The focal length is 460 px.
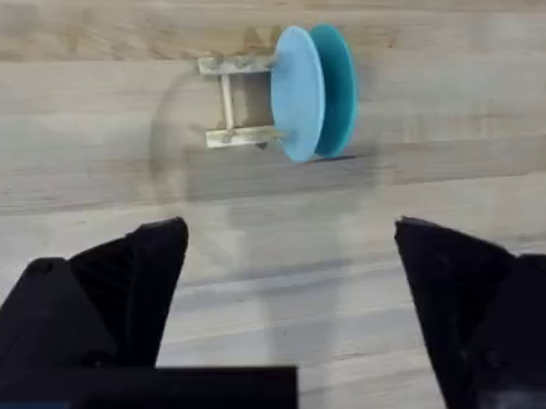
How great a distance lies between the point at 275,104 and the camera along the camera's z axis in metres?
0.440

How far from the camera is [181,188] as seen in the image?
452 millimetres

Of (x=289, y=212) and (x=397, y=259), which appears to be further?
(x=397, y=259)

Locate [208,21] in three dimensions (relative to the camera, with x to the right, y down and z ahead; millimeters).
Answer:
(-60, -172, 432)

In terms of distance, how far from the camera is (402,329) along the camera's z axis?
0.529 metres

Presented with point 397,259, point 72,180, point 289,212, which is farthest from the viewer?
point 397,259

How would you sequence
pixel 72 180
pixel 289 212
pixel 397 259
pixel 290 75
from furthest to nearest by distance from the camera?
1. pixel 397 259
2. pixel 289 212
3. pixel 72 180
4. pixel 290 75

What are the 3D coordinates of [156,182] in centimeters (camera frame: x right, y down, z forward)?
(-11.2, -2.1, 44.6)

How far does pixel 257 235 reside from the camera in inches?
18.72

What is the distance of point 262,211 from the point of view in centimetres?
47.2

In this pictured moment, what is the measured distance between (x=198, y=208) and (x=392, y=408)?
332 millimetres

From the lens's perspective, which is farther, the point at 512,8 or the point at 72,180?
the point at 512,8

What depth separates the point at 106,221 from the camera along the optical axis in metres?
0.443

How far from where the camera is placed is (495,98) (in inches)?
19.92

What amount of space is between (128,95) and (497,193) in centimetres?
41.7

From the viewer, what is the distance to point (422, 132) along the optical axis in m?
0.495

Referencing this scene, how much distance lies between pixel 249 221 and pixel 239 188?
0.035m

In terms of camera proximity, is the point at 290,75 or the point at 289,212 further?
the point at 289,212

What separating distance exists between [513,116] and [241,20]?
324 millimetres

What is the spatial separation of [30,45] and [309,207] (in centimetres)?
29.7

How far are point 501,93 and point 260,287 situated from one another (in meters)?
0.345

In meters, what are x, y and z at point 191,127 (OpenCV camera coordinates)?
(-0.078, -0.075, 0.444)

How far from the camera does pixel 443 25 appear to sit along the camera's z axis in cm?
48.0
